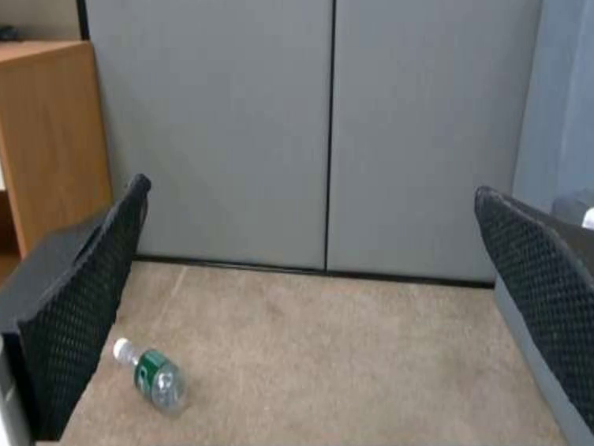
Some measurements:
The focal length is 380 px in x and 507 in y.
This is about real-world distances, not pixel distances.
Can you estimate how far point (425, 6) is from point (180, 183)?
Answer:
It comes to 607 millimetres.
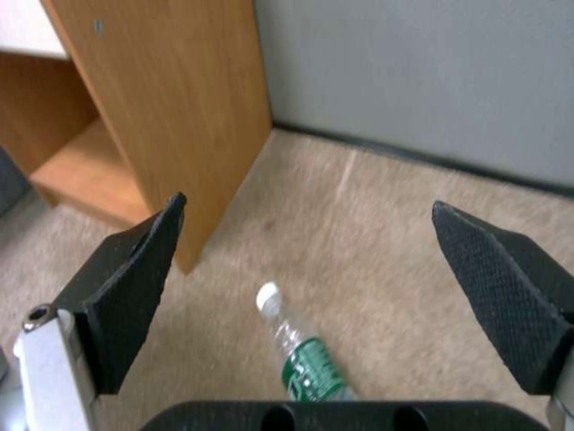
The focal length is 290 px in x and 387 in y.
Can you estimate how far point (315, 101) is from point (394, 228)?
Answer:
It comes to 227 millimetres.
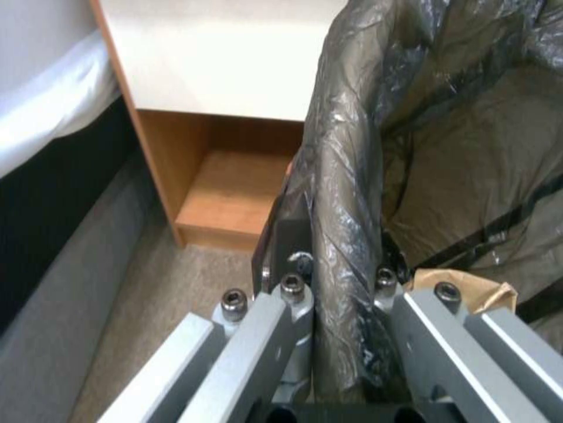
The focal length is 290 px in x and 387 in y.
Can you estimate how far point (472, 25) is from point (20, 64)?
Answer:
It comes to 402 millimetres.
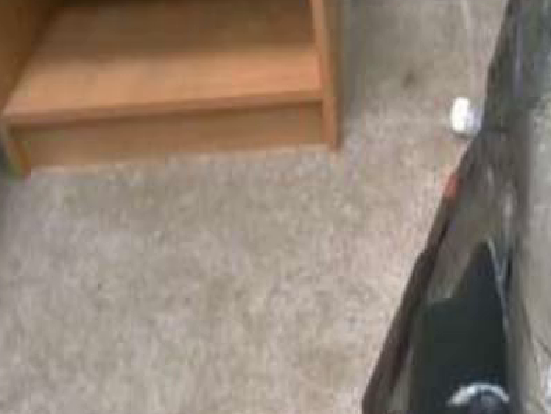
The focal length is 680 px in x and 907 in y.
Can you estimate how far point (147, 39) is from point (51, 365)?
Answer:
It comes to 346 millimetres.
